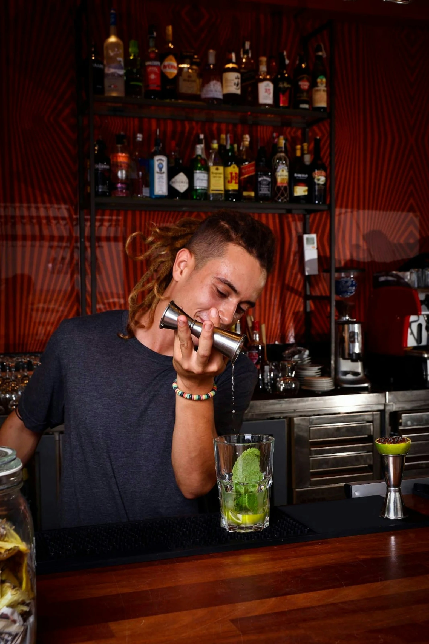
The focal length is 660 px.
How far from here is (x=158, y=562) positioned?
43.1 inches

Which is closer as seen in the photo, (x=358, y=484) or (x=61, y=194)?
(x=358, y=484)

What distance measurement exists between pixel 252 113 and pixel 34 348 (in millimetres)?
1660

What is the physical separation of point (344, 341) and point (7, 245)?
5.86 feet

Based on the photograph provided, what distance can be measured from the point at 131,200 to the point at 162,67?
71 cm

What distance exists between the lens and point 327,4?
11.6 ft

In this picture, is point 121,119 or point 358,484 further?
point 121,119

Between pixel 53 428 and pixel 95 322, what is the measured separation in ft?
3.70

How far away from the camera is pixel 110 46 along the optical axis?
10.7ft

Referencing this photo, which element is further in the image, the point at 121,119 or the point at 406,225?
the point at 406,225

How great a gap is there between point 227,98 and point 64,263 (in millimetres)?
1193

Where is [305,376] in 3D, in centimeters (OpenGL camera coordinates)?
(46, -28, -336)

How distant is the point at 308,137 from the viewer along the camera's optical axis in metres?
3.85

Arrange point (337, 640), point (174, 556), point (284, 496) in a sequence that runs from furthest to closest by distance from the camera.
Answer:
point (284, 496)
point (174, 556)
point (337, 640)

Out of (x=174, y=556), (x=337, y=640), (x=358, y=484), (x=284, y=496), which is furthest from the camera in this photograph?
(x=284, y=496)

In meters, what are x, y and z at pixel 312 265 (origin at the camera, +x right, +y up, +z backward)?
(0.56, 0.32, -3.79)

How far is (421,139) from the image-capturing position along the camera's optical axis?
4.14m

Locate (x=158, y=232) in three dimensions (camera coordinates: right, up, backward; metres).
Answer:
(-0.15, 0.24, -1.81)

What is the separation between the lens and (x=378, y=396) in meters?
3.24

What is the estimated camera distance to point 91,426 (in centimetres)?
162

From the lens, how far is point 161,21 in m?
3.54

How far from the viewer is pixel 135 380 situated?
1.66 m

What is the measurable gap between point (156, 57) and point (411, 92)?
1670 mm
